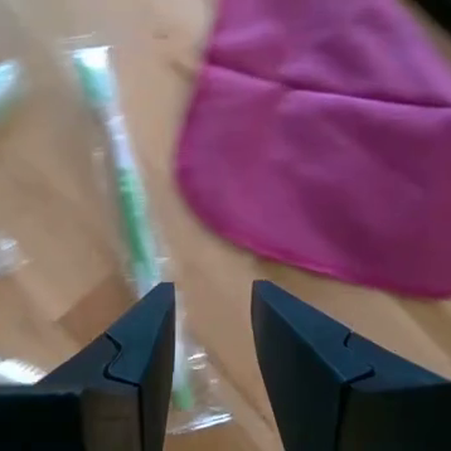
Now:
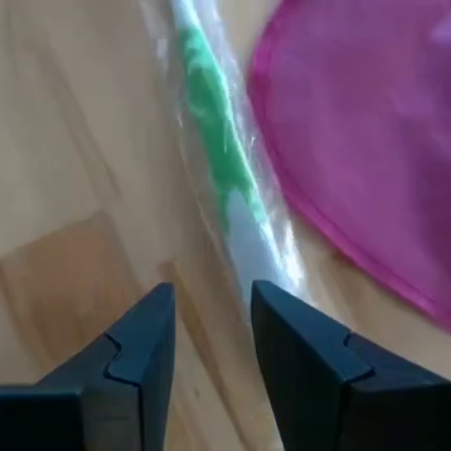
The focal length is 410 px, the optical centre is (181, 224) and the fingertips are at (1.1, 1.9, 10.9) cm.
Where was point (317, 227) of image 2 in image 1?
[240, 242]
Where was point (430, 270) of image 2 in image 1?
[327, 250]
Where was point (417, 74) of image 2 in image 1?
[278, 134]
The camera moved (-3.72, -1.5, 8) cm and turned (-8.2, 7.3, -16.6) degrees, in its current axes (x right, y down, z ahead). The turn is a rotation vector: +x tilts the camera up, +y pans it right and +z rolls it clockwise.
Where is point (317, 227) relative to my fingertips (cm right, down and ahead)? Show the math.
In image 1: (240, 242)
Lens distortion: small
Without the rotation = (240, 242) rotated by (8.2, -7.3, 16.6) degrees = (189, 193)
Shift in x = 189 - 317 = -128 px
Pixels from centre = 189 - 181 = 8 px
Depth = (focal length · move right - pixels from centre · move ahead) / shift = (410 · (-3.72) - 8 · 8) / (-128) = (-1525.2 - 64) / (-128) = -1589.2 / (-128) = 12.4 cm
Right of the camera = (x - centre x) · depth / focal length = (317 - 181) · 12.4 / 410 = 4.1 cm
Down from the camera = (y - centre y) · depth / focal length = (227 - 224) · 12.4 / 410 = 0.1 cm
From the fingertips = (right, down, depth) - fingertips = (4.1, 0.1, 12.4) - (1.1, 1.9, 10.9) = (3.0, -1.8, 1.5) cm
Would the fingertips close on that exact spot? no
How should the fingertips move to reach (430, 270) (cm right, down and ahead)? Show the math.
In image 1: (327, 250)
Lens distortion: small
Without the rotation = (327, 250) rotated by (8.2, -7.3, 16.6) degrees = (266, 224)
Shift in x = 266 - 430 = -164 px
Pixels from centre = 266 - 181 = 85 px
Depth = (focal length · move right - pixels from centre · move ahead) / shift = (410 · (-3.72) - 85 · 8) / (-164) = (-1525.2 - 680) / (-164) = -2205.2 / (-164) = 13.4 cm
Right of the camera = (x - centre x) · depth / focal length = (430 - 181) · 13.4 / 410 = 8.1 cm
Down from the camera = (y - centre y) · depth / focal length = (270 - 224) · 13.4 / 410 = 1.5 cm
From the fingertips = (right, down, depth) - fingertips = (8.1, 1.5, 13.4) - (1.1, 1.9, 10.9) = (7.0, -0.4, 2.5) cm
Would the fingertips close on that exact spot? no
